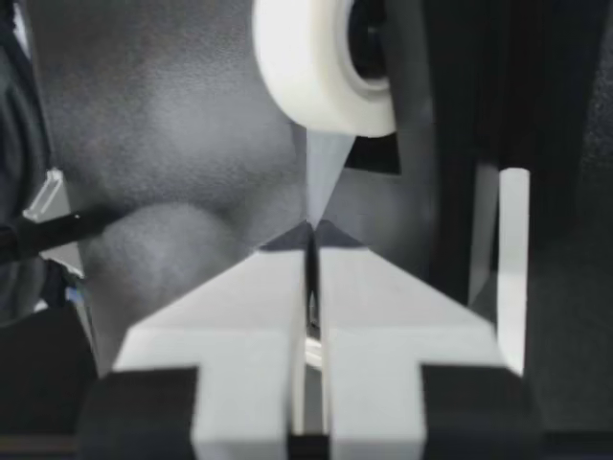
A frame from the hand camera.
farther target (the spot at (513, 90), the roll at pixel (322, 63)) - the spot at (513, 90)
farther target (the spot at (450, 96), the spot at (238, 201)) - the spot at (238, 201)
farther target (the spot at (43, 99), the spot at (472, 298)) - the spot at (43, 99)
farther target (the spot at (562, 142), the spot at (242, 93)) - the spot at (242, 93)
